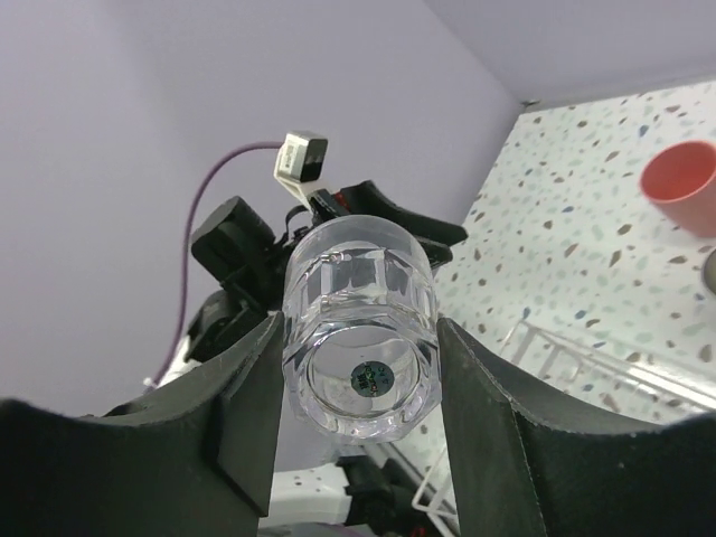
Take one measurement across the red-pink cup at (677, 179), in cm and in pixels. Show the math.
True size ≈ 8.9 cm
Endpoints: (677, 144), (677, 224)
Apparent size = 224 - 144 = 80 px
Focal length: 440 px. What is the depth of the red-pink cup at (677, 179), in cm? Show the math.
Depth = focal length · true size / apparent size = 440 · 8.9 / 80 = 49.0 cm
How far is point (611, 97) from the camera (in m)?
0.744
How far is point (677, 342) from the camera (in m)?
0.494
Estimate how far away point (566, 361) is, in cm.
59.2
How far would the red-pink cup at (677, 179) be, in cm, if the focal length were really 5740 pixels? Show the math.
Depth = focal length · true size / apparent size = 5740 · 8.9 / 80 = 638.6 cm
